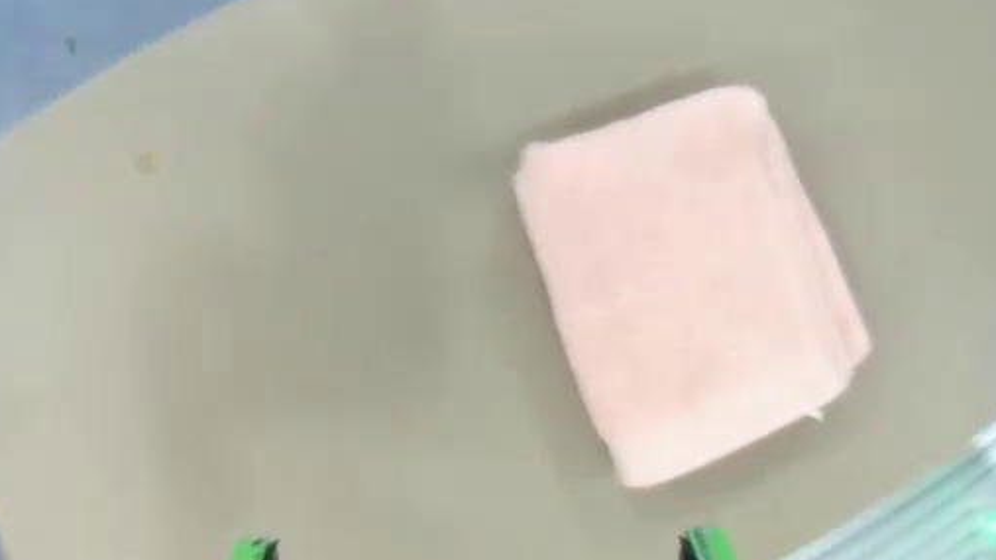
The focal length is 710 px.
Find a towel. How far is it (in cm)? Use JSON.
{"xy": [690, 280], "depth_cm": 46.7}
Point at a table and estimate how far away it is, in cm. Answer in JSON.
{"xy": [248, 319], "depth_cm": 51.0}
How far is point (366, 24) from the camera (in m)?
0.519
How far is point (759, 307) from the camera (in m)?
0.470
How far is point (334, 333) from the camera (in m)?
0.513
